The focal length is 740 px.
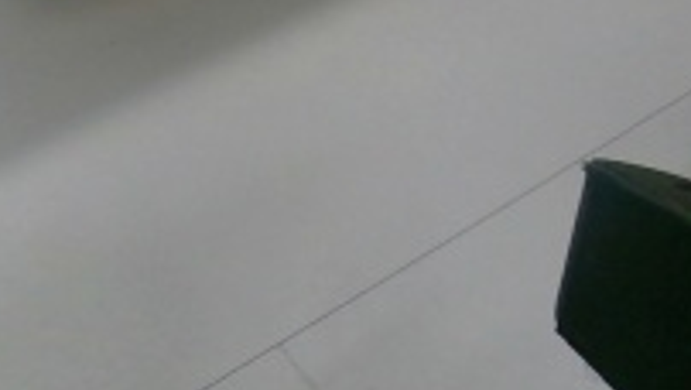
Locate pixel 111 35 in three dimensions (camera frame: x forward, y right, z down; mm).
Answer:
(244, -79, -54)

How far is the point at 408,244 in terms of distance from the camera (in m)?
0.20

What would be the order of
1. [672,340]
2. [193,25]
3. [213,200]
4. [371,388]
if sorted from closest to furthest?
[672,340] < [371,388] < [213,200] < [193,25]

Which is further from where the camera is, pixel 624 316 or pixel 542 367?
pixel 542 367

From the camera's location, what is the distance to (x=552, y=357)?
0.592 ft

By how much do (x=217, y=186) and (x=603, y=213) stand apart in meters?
0.13

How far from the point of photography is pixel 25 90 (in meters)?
0.23

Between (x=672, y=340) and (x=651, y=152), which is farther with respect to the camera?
(x=651, y=152)

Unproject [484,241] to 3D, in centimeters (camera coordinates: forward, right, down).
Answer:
(20.1, 3.5, 1.2)

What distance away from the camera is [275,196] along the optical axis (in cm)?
20.5

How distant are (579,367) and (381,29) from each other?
0.13m

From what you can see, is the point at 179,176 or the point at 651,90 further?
the point at 651,90

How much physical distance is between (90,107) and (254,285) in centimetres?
8.3

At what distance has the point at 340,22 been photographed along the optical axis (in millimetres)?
255

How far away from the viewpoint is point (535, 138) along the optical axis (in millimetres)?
227

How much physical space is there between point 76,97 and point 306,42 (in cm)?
7.6

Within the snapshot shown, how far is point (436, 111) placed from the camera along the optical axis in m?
0.23

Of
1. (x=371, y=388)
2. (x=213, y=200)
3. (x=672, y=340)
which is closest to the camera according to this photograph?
(x=672, y=340)

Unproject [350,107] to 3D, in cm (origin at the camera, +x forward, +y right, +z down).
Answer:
(22.9, 0.0, -2.6)

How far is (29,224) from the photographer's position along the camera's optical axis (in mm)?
191

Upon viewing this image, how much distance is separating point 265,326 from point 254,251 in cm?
2.3

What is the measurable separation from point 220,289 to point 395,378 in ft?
0.16

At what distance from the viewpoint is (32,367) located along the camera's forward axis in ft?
0.54
